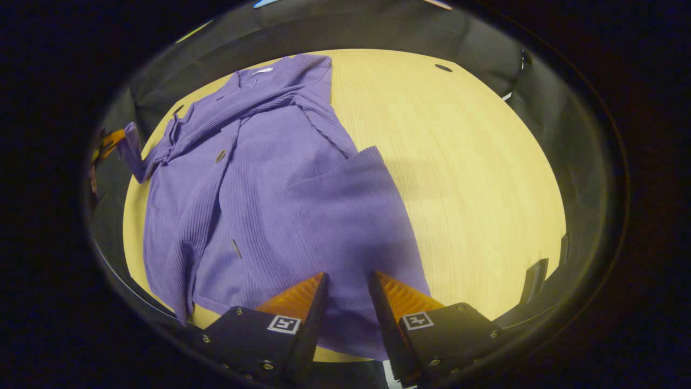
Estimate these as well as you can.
Q1. By how much does the camera's distance to the wooden worktop at (470, 162) exceed its distance to the surface at (208, 245), in cm? Digits only.
A1. 2.3

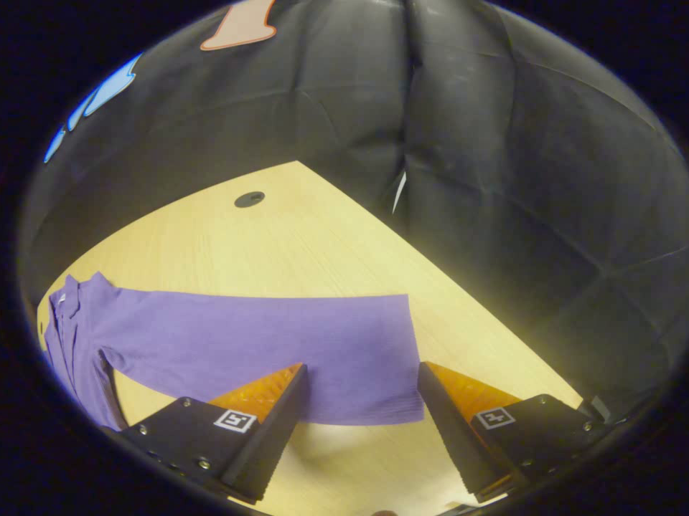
Q2. By how much does the camera's distance to the surface at (456, 249) exceed its distance to the surface at (211, 366), in cm? Digits only.
A2. 34.4

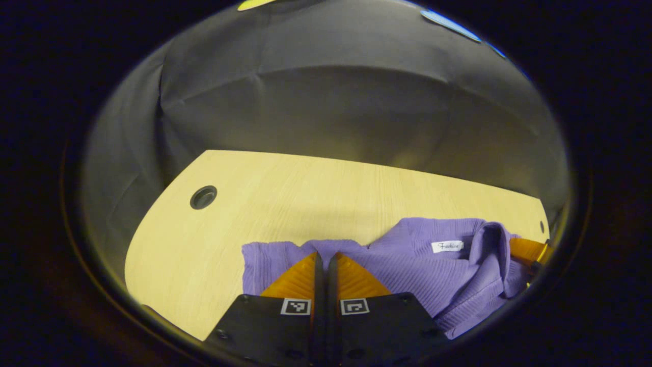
Q3. By how much does the camera's distance to the pale wood-grain table at (264, 204) exceed its distance to the purple garment at (407, 265), in cm? Digits only.
A3. 10.1

